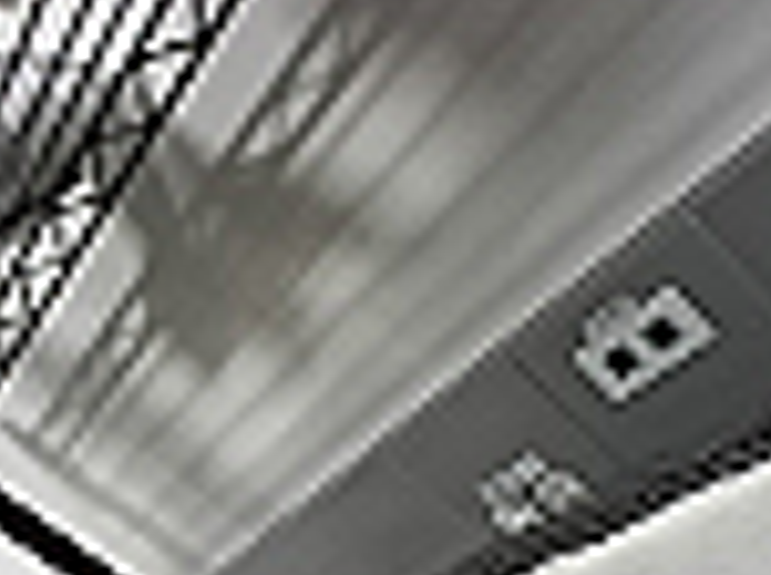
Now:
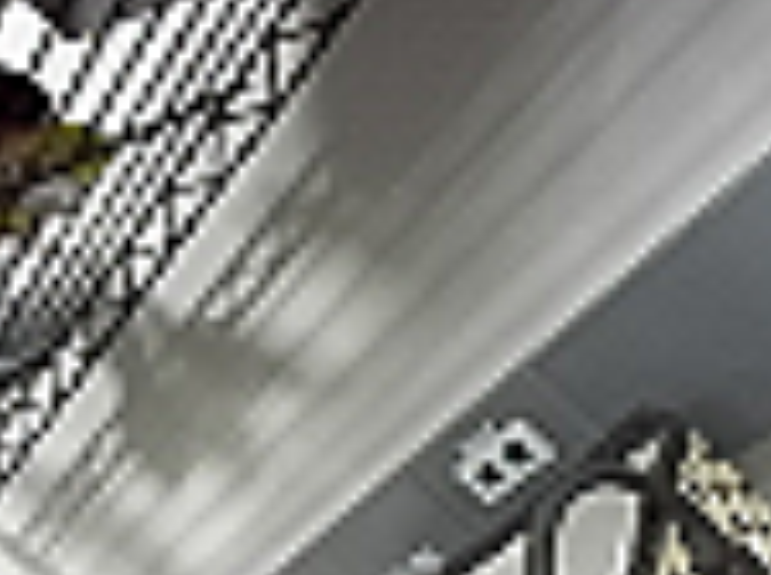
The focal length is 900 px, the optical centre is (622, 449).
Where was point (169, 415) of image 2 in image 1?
[204, 283]
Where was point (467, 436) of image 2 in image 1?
[595, 312]
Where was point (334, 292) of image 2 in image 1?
[416, 115]
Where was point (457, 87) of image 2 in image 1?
out of view
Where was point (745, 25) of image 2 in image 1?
out of view
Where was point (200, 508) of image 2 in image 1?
[245, 399]
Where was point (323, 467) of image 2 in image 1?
[397, 350]
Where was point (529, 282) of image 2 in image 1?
[689, 96]
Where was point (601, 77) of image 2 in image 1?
out of view
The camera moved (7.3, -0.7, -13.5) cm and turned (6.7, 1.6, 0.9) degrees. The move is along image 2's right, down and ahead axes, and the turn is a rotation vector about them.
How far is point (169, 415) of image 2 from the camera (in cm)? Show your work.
In image 1: (204, 283)
Lens distortion: small
With the camera's turn undone = (204, 283) rotated by (-6.7, -1.6, -0.9) degrees = (177, 395)
Parallax in y = 395 − 415 = -20 px
Pixels from centre = 395 − 449 = -54 px
Depth = (focal length × move down − pixels from centre × move ahead) / parallax = (900 × (-0.7) − (-54) × (-13.5)) / (-20) = (-630 − 729) / (-20) = -1359 / (-20) = 68.0 cm
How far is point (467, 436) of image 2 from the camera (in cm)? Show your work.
In image 1: (595, 312)
Lens distortion: small
With the camera's turn undone = (595, 312) rotated by (-6.7, -1.6, -0.9) degrees = (569, 419)
Parallax in x = 569 − 467 = 102 px
Pixels from centre = 569 − 622 = -53 px
Depth = (focal length × move right − pixels from centre × move ahead) / parallax = (900 × 7.3 − (-53) × (-13.5)) / 102 = (6570 − 715.5) / 102 = 5854.5 / 102 = 57.4 cm
